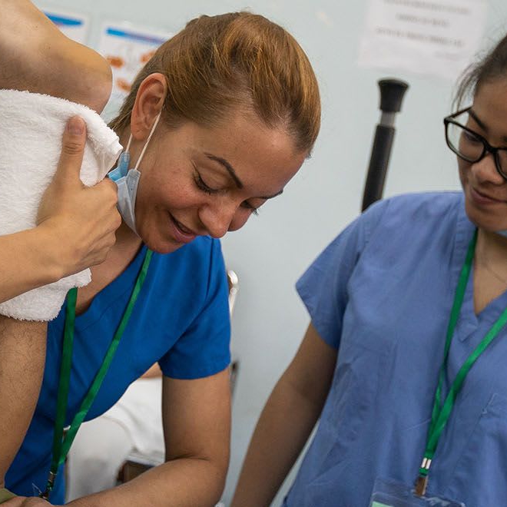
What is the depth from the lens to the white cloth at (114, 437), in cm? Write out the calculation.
Opposite edges: (159, 375), (68, 501)
True size parallel to the image plane ≈ 40.7 cm
Size in pixels = sqrt((159 - 68)^2 + (501 - 375)^2) = 155 px
Focal length ≈ 780 px
Distance = focal length * true size / size in pixels = 780 * 40.7 / 155 = 204.8 cm
